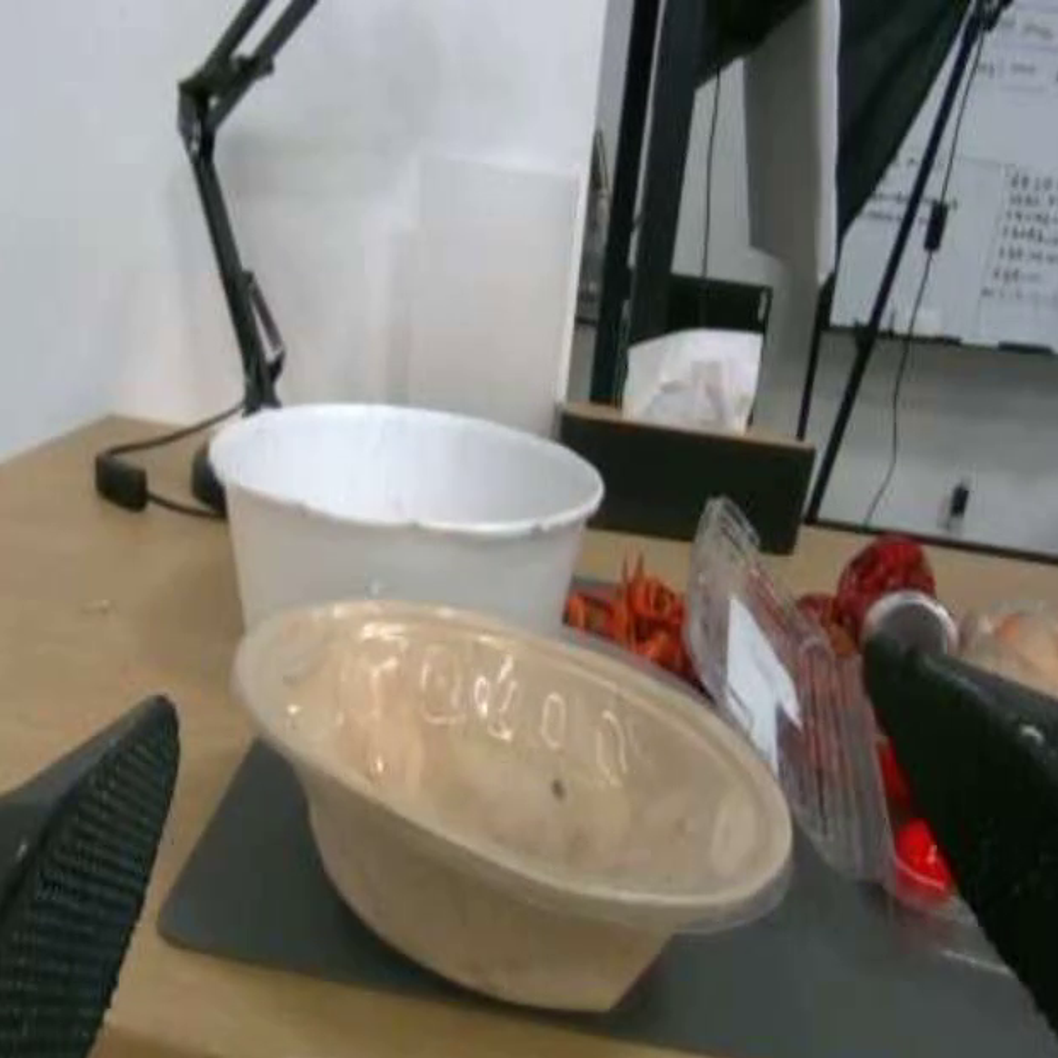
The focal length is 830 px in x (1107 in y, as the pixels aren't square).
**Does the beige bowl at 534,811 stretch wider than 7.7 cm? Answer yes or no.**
yes

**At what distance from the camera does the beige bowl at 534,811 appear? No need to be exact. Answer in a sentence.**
The camera sees the beige bowl at 534,811 at a depth of 32 cm.

